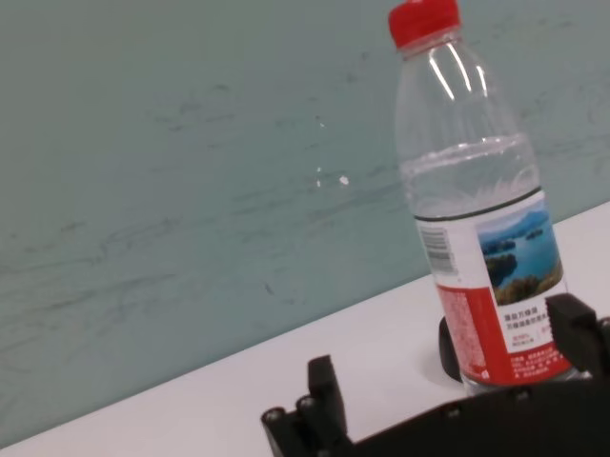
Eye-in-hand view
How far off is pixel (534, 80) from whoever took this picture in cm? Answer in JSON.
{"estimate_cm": 61.4}
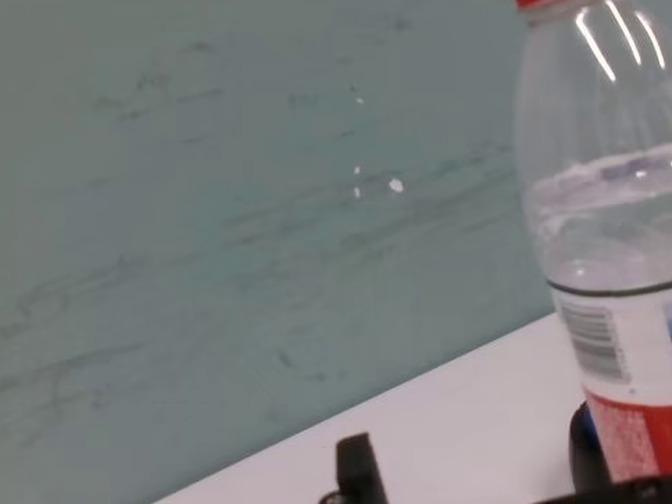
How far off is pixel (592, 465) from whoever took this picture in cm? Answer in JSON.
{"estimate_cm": 33.9}
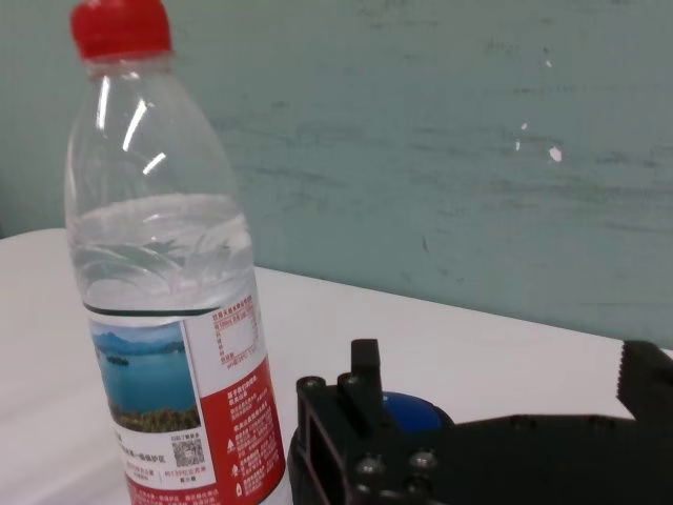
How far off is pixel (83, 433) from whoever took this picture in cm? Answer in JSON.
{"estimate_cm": 38.7}
